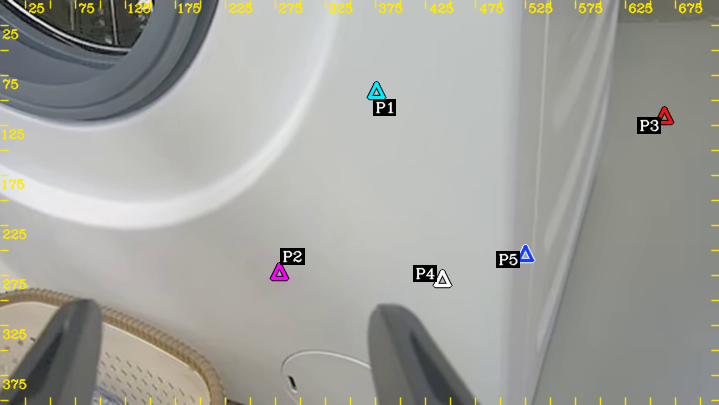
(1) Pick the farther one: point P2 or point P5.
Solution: point P2
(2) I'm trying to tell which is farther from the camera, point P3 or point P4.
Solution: point P3
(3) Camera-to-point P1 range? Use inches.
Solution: about 12.4 inches
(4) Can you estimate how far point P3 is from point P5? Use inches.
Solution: about 22.2 inches
